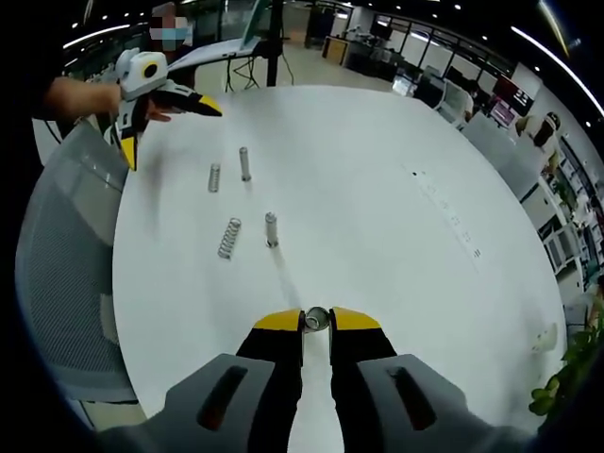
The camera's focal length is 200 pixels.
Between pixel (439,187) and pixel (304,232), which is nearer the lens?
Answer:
Pixel (304,232).
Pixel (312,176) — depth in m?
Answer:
0.323 metres.
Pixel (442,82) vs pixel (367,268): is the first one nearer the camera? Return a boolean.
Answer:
False
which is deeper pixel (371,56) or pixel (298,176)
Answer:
Pixel (371,56).
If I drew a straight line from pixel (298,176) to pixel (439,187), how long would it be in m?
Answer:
0.312 metres.
